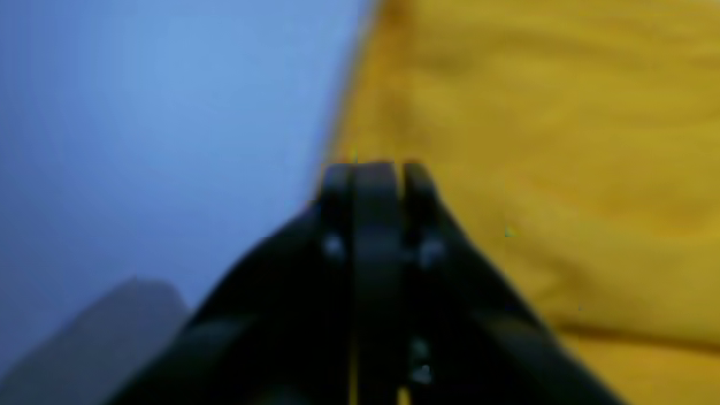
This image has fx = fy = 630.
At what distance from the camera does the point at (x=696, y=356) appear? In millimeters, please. about 234 millimeters
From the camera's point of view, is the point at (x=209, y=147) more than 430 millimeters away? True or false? false
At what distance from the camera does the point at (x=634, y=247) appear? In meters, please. about 0.235 meters
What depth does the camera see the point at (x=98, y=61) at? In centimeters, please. about 22.5 centimeters
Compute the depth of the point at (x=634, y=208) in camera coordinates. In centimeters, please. about 23.8 centimeters
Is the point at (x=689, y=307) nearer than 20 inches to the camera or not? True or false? true
